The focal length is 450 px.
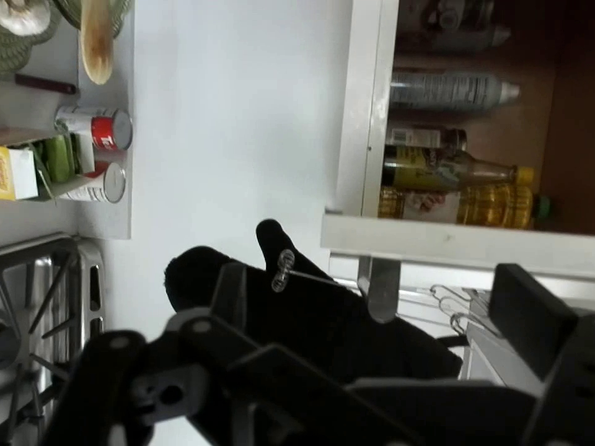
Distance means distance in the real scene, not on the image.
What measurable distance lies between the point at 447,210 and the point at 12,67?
1.985 feet

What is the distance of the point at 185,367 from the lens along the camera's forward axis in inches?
4.37

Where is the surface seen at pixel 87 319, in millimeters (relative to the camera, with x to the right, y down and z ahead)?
(-396, 181, 840)

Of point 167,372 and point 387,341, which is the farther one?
point 387,341

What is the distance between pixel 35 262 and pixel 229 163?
371 mm

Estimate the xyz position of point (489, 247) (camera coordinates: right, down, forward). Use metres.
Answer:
(0.097, 0.012, 0.233)

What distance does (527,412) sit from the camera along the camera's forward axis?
0.089m

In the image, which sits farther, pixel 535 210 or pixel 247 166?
pixel 247 166

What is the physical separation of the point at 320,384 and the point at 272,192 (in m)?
0.766

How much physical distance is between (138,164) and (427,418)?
855mm

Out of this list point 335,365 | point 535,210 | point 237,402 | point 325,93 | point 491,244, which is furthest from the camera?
point 325,93

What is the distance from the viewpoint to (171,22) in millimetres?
822

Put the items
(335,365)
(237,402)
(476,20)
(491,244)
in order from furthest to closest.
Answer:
1. (476,20)
2. (335,365)
3. (491,244)
4. (237,402)

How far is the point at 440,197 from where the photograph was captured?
0.690 m

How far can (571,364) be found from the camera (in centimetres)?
9.5

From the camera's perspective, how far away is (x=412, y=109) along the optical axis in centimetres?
72.7

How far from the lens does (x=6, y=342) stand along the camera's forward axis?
682 mm

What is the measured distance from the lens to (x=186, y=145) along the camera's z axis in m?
0.849

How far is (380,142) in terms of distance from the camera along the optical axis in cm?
52.0

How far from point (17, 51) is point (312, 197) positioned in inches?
19.76

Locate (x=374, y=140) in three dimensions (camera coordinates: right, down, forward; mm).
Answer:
(87, -94, 519)

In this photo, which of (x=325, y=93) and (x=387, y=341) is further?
(x=325, y=93)

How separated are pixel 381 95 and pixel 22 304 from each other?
25.46 inches
